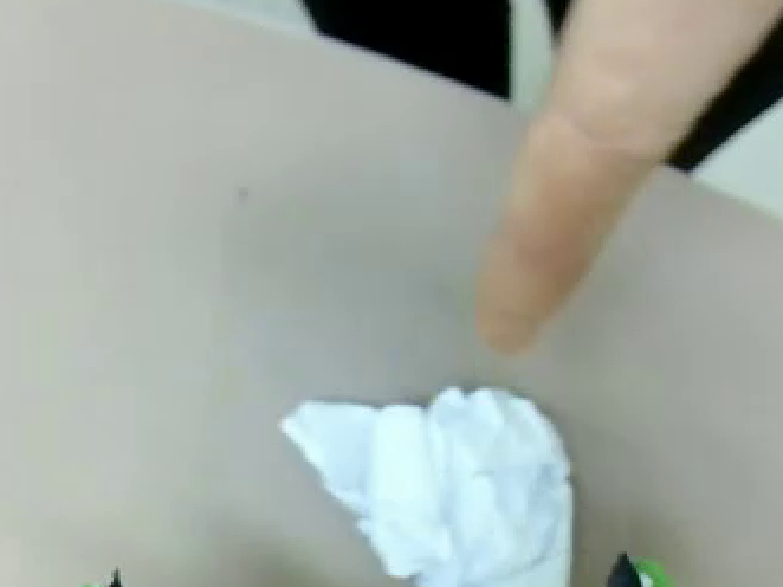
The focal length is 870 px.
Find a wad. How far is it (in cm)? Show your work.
Position in the image: (448, 512)
Edges: (378, 557), (555, 426)
Size in the image = sqrt((555 - 378)^2 + (557 - 426)^2) = 220 px
Physical size ≈ 4.6 cm
Distance from the camera = focal length * physical size / size in the image = 870 * 4.6 / 220 = 18.2 cm
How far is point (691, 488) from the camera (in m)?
0.192
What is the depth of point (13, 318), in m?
0.224
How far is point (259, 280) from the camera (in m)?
0.213
